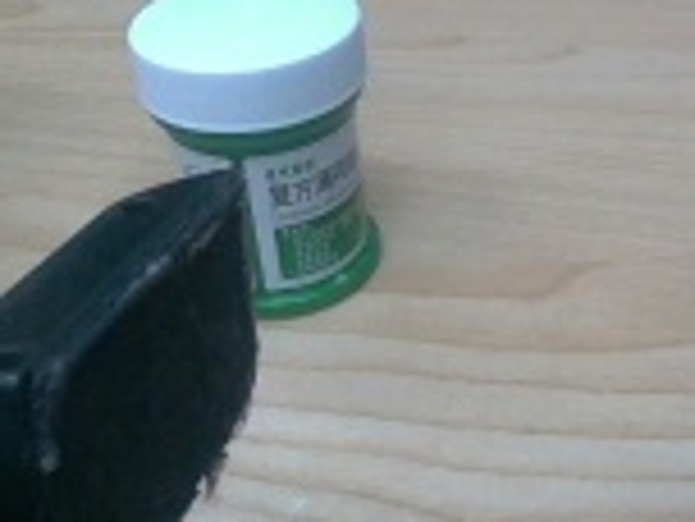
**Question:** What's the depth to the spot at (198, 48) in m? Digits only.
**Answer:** 0.174

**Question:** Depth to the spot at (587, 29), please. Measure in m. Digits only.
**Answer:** 0.284

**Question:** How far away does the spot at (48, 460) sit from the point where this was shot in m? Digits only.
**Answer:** 0.069

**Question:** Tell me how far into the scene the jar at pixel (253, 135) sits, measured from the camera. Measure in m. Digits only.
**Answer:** 0.175

